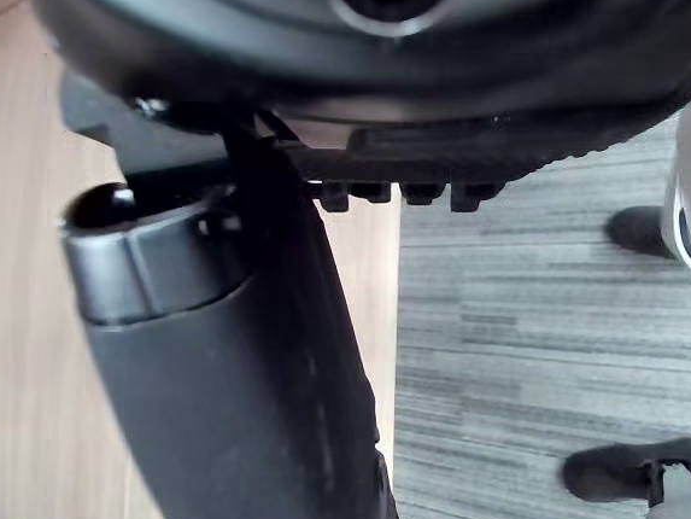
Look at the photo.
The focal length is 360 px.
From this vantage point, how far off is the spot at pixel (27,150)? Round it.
Around 38 centimeters
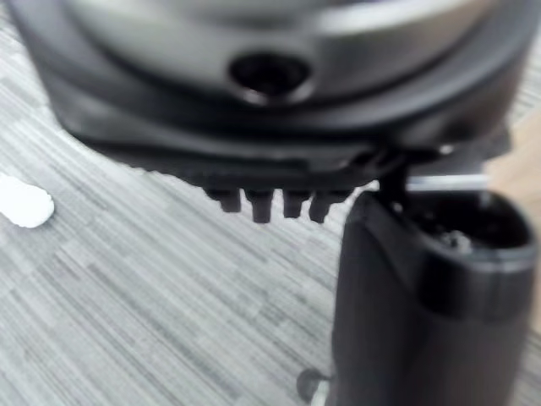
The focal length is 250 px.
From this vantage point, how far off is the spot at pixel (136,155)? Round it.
Around 5 centimeters
